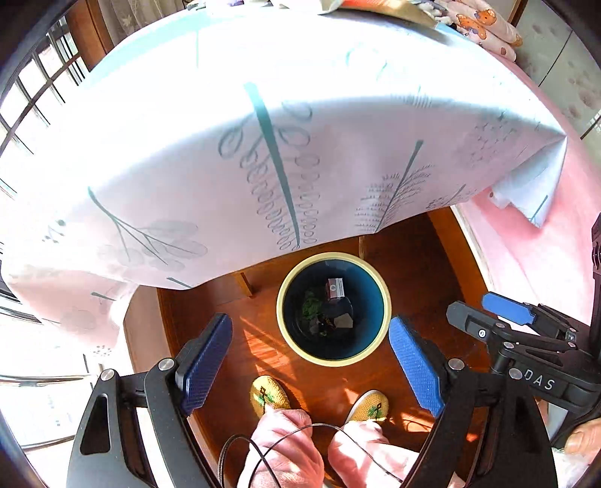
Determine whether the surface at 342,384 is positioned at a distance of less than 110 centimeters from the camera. Yes.
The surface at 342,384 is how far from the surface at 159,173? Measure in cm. I get 71.6 centimeters.
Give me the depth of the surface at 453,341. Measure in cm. It's roughly 65.5 centimeters from the lens.
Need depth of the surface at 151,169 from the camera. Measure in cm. 7.7 centimeters or so.
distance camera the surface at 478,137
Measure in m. Roughly 0.121 meters from the viewpoint.
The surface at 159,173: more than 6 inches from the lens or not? No.
